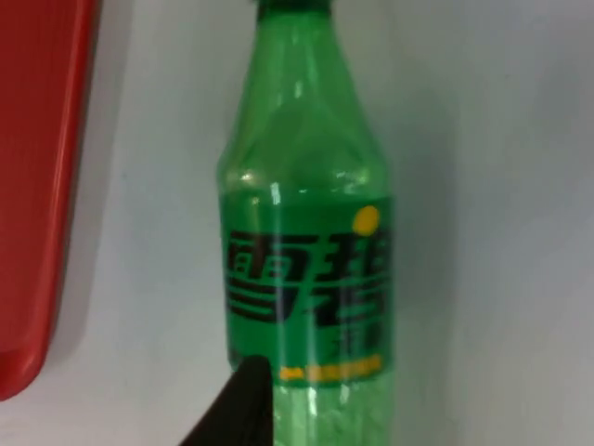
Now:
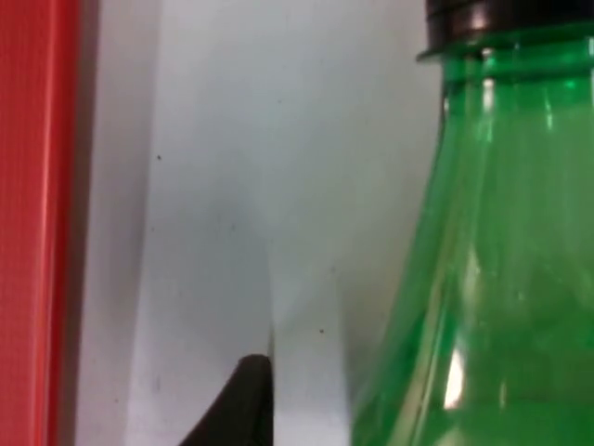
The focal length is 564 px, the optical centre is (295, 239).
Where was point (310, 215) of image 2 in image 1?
[214, 87]
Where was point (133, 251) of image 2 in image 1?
[120, 101]
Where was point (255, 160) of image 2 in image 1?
[187, 56]
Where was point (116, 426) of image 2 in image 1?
[104, 199]
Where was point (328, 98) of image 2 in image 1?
[225, 27]
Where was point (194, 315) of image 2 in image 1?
[150, 138]
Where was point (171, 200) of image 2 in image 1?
[142, 74]
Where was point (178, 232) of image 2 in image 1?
[145, 92]
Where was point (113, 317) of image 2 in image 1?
[107, 137]
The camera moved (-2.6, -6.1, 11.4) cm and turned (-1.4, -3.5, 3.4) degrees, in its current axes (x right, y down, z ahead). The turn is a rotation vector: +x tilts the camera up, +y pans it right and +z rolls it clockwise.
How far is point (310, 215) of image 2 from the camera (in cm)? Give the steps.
Match in image 1: (214, 87)
Lens distortion: small
Corrected for the turn = (214, 87) rotated by (1.4, 3.5, -3.4) degrees = (239, 77)
Disparity in y = 77 − 215 = -138 px
Pixels from centre = 77 − 239 = -162 px
Depth = (focal length × move down − pixels from centre × move ahead) ÷ disparity = (564 × (-6.1) − (-162) × 11.4) ÷ (-138) = (-3440.4 − (-1846.8)) ÷ (-138) = -1593.6 ÷ (-138) = 11.5 cm
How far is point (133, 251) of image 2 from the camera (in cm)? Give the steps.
Match in image 1: (120, 101)
Lens distortion: small
Corrected for the turn = (120, 101) rotated by (1.4, 3.5, -3.4) degrees = (148, 98)
Disparity in y = 98 − 251 = -153 px
Pixels from centre = 98 − 239 = -141 px
Depth = (focal length × move down − pixels from centre × move ahead) ÷ disparity = (564 × (-6.1) − (-141) × 11.4) ÷ (-153) = (-3440.4 − (-1607.4)) ÷ (-153) = -1833 ÷ (-153) = 12.0 cm
